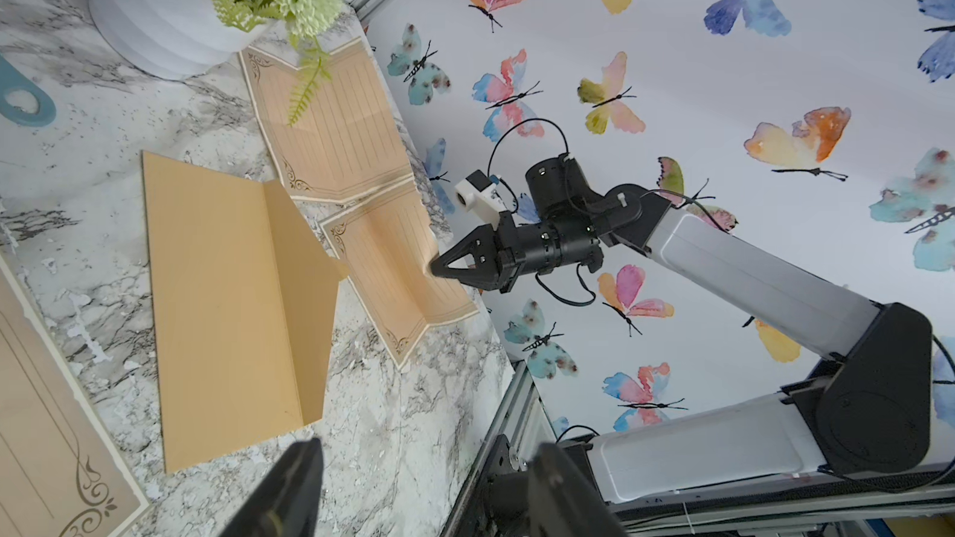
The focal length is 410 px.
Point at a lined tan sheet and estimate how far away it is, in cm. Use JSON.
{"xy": [380, 237], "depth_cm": 51.8}
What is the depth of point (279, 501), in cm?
7.1
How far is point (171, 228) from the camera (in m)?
0.320
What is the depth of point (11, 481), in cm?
20.2
